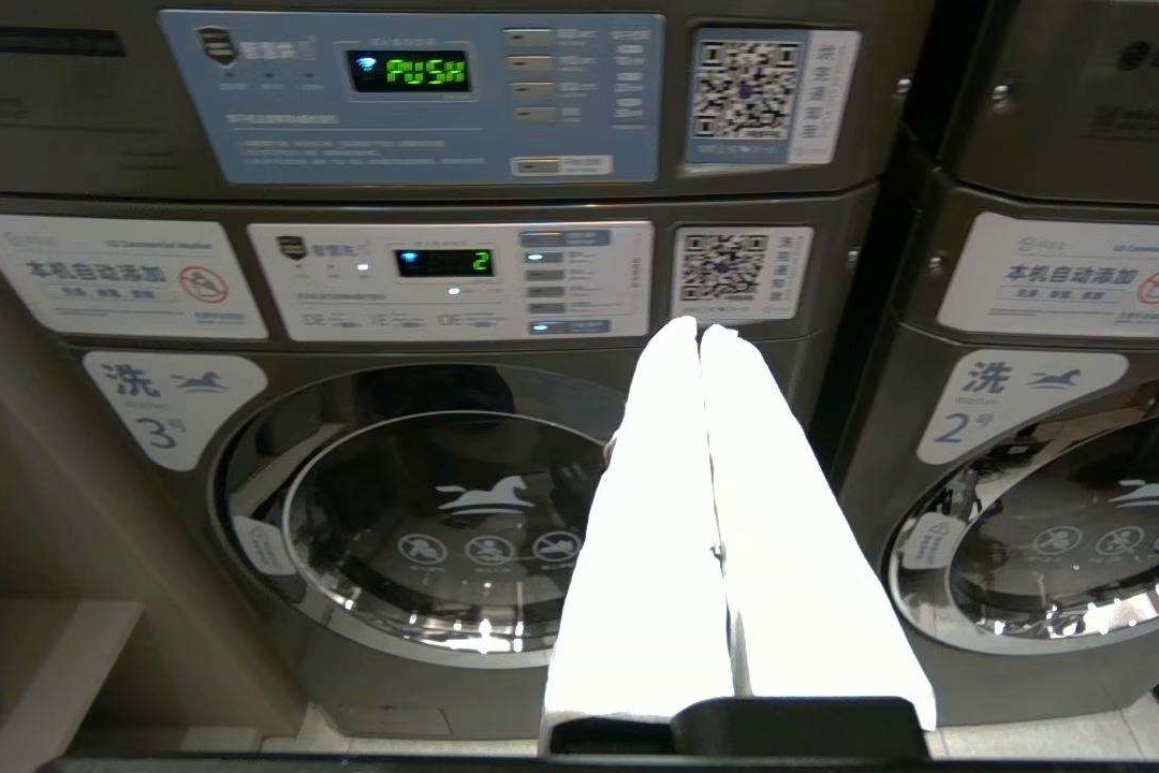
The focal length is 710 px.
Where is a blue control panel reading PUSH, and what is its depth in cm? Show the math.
Position in the image: (345, 98)
Edge pixels: (192, 97), (659, 101)
Size in pixels = sqrt((659 - 192)^2 + (101 - 97)^2) = 467 px
True size ≈ 27.9 cm
Depth = focal length * true size / size in pixels = 710 * 27.9 / 467 = 42.4 cm
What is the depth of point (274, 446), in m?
0.650
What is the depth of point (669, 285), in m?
0.537
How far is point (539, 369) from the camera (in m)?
0.587
